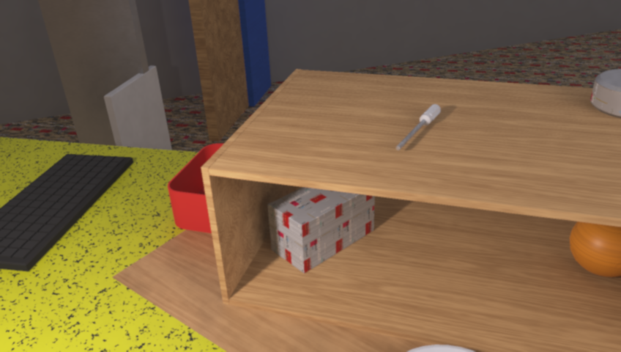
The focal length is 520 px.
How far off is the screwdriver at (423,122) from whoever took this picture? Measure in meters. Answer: roughly 0.581 meters
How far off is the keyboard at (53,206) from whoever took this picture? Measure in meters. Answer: roughly 0.788 meters
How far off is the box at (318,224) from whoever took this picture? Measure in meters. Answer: roughly 0.631 meters
